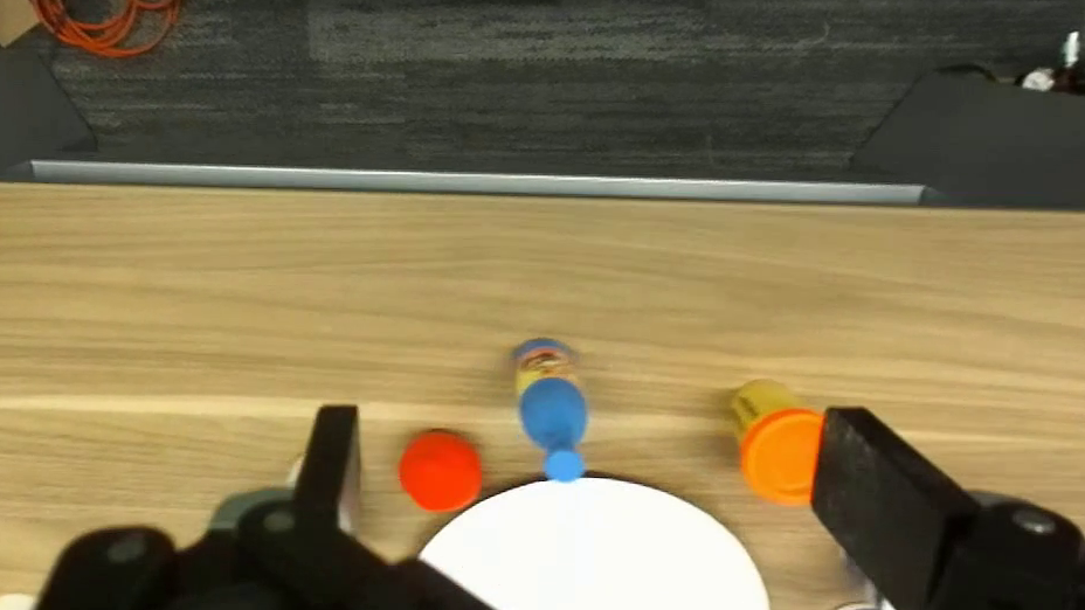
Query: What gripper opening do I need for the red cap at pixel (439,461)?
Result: around 4.4 cm
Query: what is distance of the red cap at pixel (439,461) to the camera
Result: around 44.9 cm
